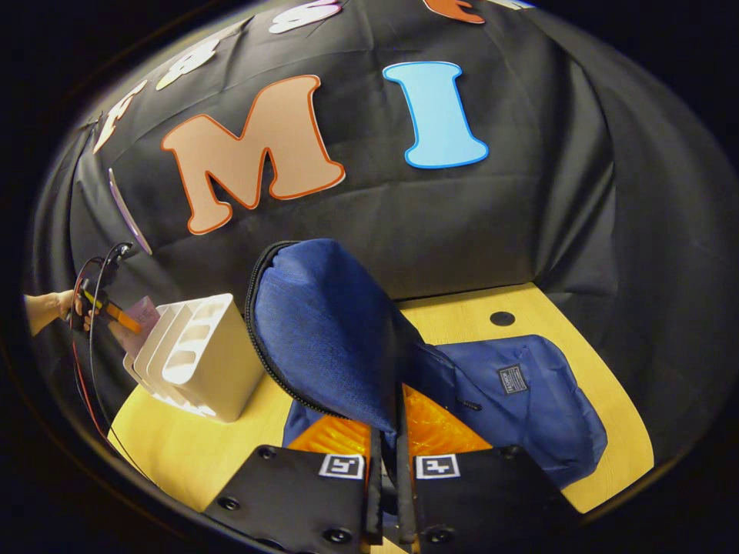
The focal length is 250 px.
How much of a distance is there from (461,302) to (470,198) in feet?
0.906

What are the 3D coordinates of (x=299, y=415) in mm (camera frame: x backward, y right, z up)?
(-274, -100, -210)

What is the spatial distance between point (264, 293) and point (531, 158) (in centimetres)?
54.4

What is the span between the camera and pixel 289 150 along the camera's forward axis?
38.6 cm

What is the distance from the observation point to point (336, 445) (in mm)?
75

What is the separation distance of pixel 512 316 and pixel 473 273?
14.4 cm

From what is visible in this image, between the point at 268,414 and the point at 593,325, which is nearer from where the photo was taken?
the point at 268,414

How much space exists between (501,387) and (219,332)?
461 millimetres

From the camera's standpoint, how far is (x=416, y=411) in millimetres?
102

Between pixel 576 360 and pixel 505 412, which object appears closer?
pixel 505 412

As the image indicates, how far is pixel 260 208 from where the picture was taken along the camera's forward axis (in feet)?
1.475

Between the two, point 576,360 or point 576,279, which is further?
point 576,279

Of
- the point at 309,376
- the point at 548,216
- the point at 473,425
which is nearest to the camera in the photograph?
the point at 309,376

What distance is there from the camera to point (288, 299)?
10.8 cm

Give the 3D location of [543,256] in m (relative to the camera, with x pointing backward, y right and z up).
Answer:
(-0.487, 0.417, 0.060)

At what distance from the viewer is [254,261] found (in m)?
0.527

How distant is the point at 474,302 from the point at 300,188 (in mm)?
475

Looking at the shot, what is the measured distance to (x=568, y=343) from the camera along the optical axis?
0.330 m

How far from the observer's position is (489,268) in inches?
20.35

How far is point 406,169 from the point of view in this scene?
0.411 metres

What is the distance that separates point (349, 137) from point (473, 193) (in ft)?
0.874

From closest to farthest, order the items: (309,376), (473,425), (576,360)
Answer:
(309,376) → (473,425) → (576,360)

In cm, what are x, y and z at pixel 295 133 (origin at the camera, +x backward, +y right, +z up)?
(-36.8, -14.2, 29.9)
